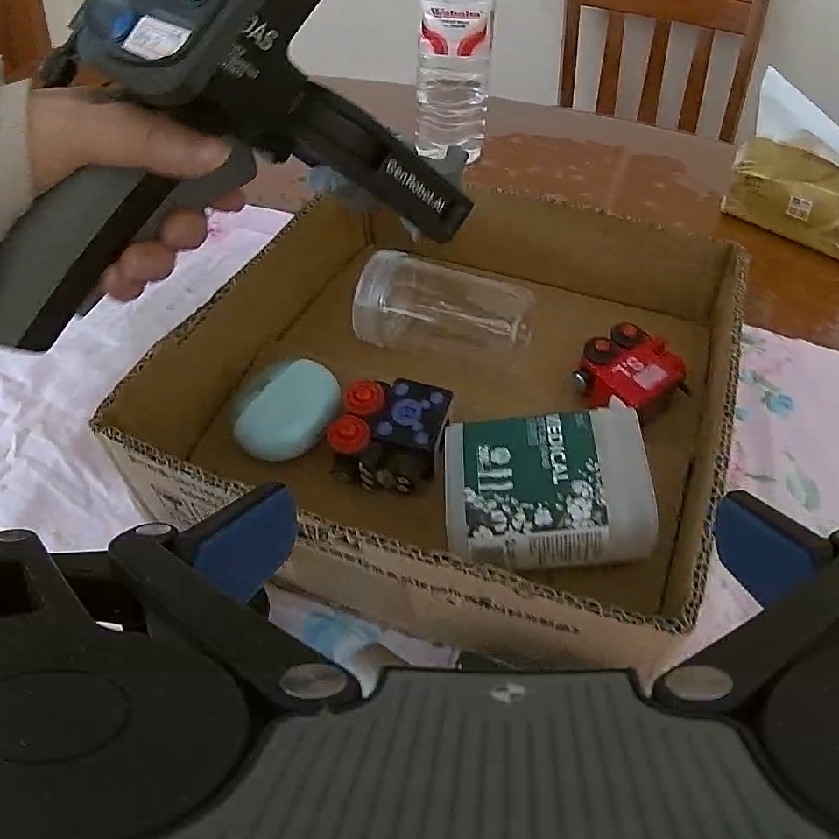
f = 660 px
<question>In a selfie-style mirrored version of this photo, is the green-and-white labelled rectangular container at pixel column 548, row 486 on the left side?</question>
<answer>yes</answer>
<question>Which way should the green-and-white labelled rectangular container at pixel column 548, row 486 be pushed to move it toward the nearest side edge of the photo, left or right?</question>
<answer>right</answer>
